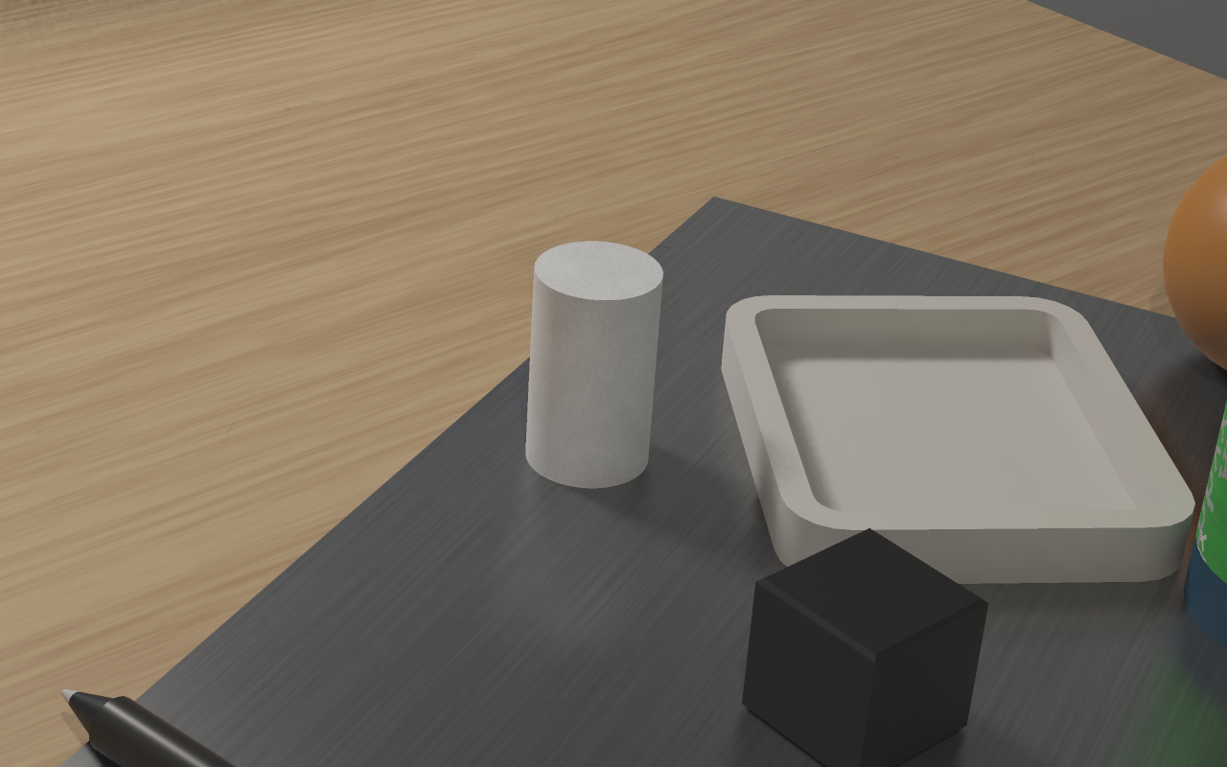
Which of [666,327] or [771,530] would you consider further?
[666,327]

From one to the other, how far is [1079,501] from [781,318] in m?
0.10

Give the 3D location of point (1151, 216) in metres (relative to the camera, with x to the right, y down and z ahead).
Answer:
(0.166, -0.051, 0.670)

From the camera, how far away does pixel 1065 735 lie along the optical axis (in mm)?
443

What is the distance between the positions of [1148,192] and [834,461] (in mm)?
214

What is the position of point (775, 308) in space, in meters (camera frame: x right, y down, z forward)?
(0.042, -0.020, 0.565)

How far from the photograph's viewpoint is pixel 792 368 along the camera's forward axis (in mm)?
562

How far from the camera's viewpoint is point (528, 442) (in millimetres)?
519

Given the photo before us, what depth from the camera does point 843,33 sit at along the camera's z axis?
2.598 feet

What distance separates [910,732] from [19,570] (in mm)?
196

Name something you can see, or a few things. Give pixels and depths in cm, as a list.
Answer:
- tray [952, 437]: 53.7 cm
- cube [863, 653]: 41.0 cm

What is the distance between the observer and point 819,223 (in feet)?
2.14

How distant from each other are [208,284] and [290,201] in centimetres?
5.7

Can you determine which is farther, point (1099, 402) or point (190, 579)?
point (1099, 402)

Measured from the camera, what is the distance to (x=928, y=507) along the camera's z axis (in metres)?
0.51

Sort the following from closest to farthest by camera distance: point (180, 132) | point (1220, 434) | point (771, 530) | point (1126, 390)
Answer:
1. point (1220, 434)
2. point (771, 530)
3. point (1126, 390)
4. point (180, 132)

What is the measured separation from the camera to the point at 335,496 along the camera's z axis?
1.667ft

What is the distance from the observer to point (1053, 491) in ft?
1.70
